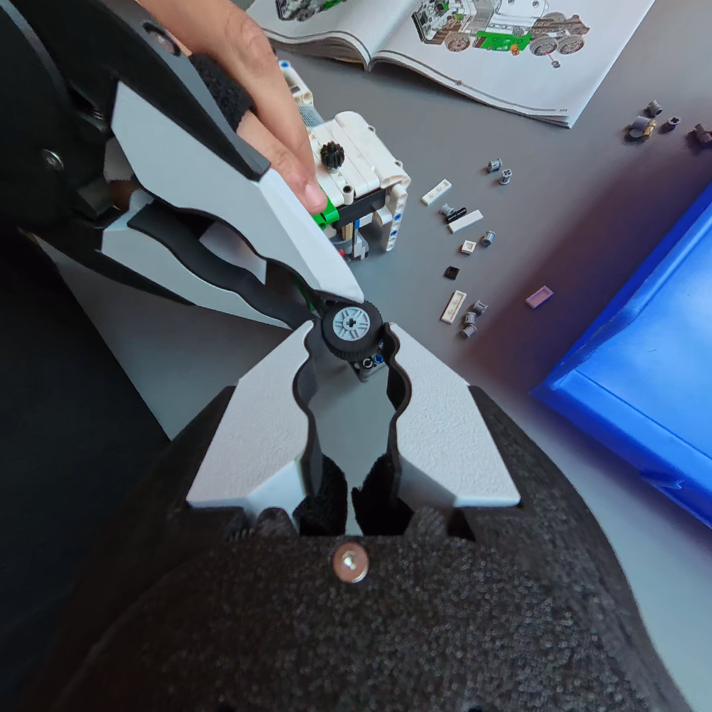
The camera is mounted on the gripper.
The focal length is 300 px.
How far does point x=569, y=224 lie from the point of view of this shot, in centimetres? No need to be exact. approx. 21 cm
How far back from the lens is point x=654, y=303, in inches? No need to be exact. approx. 7 in
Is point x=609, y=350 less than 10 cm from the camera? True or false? false
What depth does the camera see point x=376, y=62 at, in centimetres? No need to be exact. approx. 29 cm
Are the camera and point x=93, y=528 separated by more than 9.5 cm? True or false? true
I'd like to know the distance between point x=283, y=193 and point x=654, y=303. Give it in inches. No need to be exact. approx. 9 in
